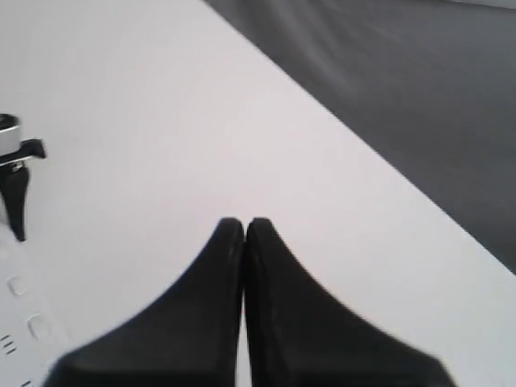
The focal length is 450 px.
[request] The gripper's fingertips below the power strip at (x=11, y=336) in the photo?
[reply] no
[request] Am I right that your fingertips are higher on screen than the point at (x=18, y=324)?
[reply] yes
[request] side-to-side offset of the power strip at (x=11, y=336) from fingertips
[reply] left by 18.6 cm
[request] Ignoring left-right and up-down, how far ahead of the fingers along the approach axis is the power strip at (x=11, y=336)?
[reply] 20.0 cm
